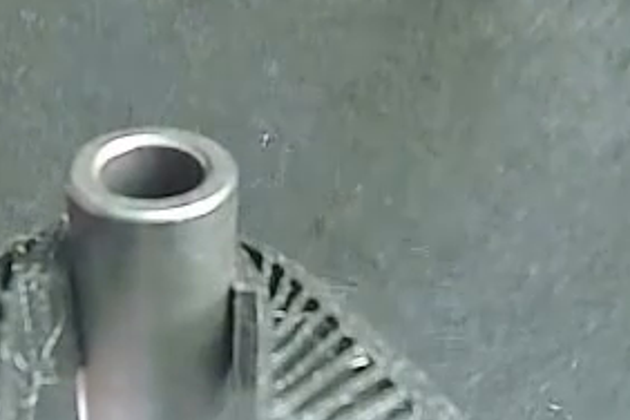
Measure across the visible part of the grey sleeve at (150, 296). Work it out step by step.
Physical span ~ 1.8 cm
Edges: (72, 296), (231, 296)
Span in the image = 231 - 72 = 159 px
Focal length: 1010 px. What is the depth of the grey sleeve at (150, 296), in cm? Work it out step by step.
Depth = focal length * physical span / span in the image = 1010 * 1.8 / 159 = 11.4 cm
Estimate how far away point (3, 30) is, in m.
0.246
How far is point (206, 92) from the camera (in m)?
0.254
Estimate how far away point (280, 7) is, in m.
0.256
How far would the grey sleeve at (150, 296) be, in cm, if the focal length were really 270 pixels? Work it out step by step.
Depth = focal length * physical span / span in the image = 270 * 1.8 / 159 = 3.1 cm
